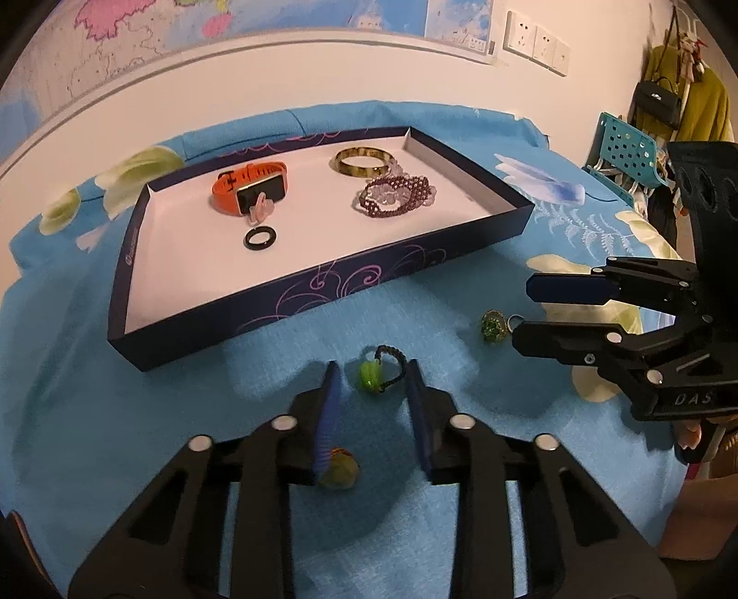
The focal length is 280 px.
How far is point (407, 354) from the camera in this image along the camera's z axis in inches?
5.45

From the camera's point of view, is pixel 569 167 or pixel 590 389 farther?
pixel 569 167

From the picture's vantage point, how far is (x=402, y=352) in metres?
0.139

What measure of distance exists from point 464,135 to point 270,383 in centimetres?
45.8

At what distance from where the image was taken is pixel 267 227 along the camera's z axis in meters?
0.185

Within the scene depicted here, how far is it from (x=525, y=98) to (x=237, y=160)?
559 millimetres

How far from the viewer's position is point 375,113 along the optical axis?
32.4 cm

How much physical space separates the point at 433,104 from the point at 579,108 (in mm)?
542

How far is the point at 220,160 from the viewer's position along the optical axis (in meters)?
0.218

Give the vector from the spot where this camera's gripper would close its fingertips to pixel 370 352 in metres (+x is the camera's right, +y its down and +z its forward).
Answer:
(0.000, -0.008, 0.007)

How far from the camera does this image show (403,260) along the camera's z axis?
0.158 m

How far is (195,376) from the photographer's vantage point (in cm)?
11.9

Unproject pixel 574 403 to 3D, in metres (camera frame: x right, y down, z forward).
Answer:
(0.114, 0.060, 0.121)

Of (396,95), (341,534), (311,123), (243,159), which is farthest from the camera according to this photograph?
(396,95)

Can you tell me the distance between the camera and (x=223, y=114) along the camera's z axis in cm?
25.0

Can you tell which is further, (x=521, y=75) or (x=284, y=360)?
(x=521, y=75)

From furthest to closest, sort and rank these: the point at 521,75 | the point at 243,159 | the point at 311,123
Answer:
1. the point at 521,75
2. the point at 311,123
3. the point at 243,159

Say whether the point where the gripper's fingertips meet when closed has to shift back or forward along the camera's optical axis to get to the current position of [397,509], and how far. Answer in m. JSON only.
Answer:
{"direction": "back", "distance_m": 0.040}

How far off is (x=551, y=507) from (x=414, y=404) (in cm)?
6.0

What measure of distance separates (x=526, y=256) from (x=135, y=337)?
0.256 metres

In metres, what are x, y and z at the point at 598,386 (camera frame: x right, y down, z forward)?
(0.140, 0.056, 0.127)

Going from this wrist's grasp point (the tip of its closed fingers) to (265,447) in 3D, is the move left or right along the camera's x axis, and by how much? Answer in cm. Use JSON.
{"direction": "left", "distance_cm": 2.8}

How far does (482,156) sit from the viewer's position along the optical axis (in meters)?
0.322

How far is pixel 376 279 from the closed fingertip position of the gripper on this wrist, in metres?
0.053

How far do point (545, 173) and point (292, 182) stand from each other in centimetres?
34.5

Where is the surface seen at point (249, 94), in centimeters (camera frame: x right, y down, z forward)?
(-14.4, -23.9, 25.0)

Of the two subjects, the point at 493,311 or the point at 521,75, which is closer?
the point at 493,311
